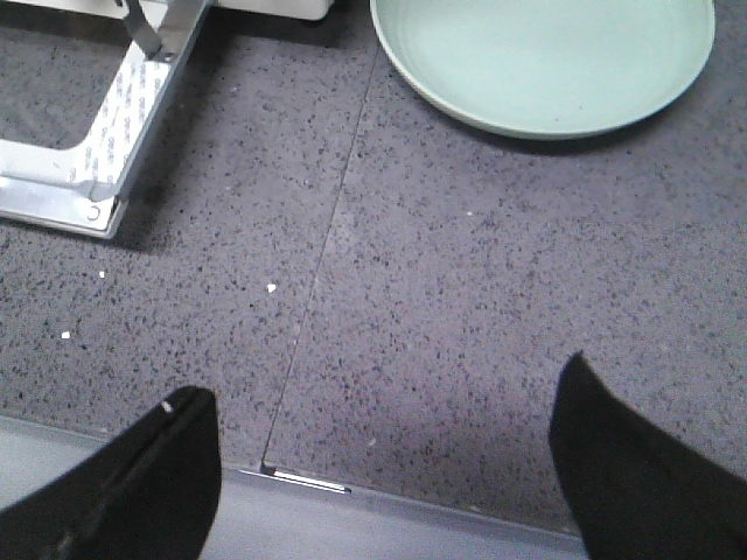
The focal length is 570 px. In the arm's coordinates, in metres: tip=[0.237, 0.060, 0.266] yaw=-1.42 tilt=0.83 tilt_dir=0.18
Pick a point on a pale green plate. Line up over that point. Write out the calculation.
Pale green plate: at (544, 58)
Going straight down, the gripper lands at: (395, 496)
Error right in the picture ≈ 0.097 m
Error up in the picture ≈ 0.244 m
Picture right, in the arm's axes = (cos(yaw), sin(yaw)) = (cos(-1.42), sin(-1.42)) = (0.150, -0.989)
Picture up, in the arm's axes = (-sin(yaw), cos(yaw)) = (0.989, 0.150)
Move = error right × picture right + error up × picture up = 0.097 × (0.150, -0.989) + 0.244 × (0.989, 0.150) = (0.256, -0.059) m
New position = tip + move = (0.237, 0.060) + (0.256, -0.059) = (0.493, 0.001) m
Distance to move = √(0.256² + (-0.059)²) = 0.263 m
Lined up already (within 0.02 m)? 0.263 ≥ 0.02, so no
